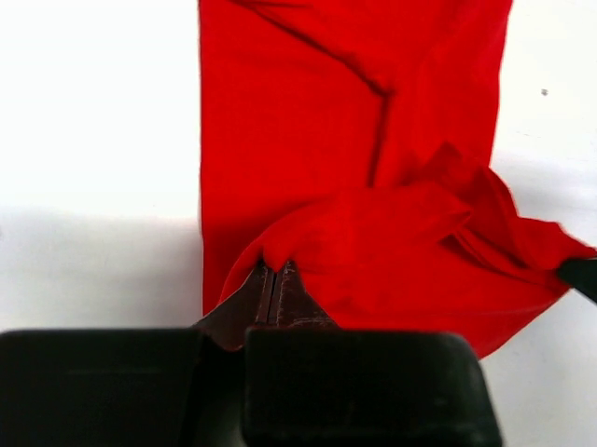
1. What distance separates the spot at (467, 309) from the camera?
Its depth is about 9.1 inches.
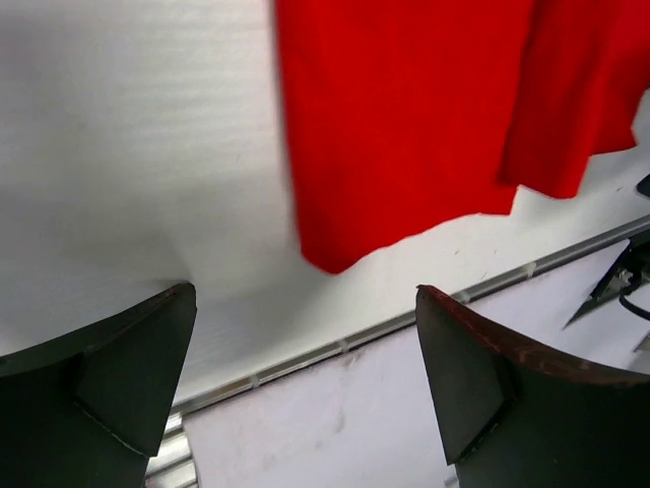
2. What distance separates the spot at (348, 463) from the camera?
Its depth is about 12.9 inches.
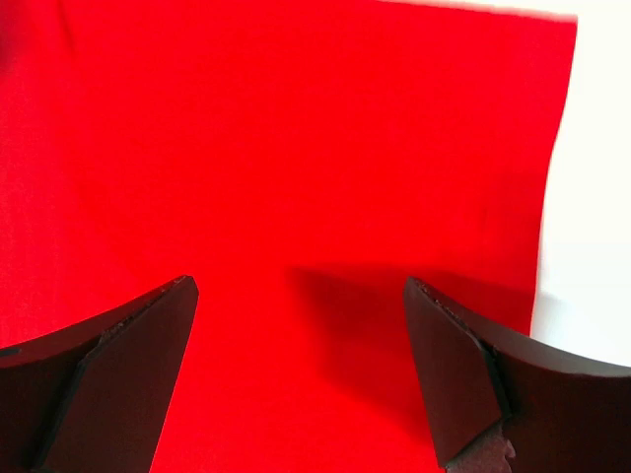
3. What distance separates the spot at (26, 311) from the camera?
Its depth is about 7.7 inches.
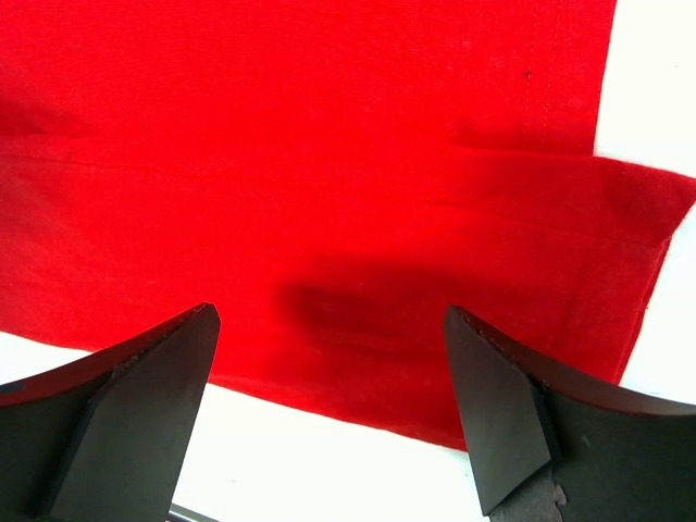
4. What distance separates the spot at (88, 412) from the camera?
Its depth is about 3.0 inches.
